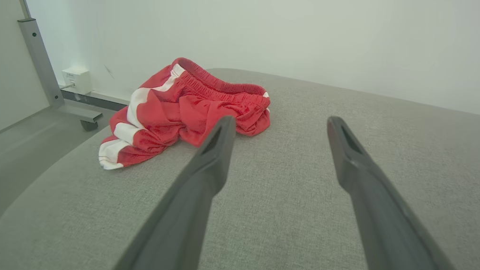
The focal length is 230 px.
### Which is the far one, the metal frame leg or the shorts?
metal frame leg

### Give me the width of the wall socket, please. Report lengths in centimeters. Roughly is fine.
9

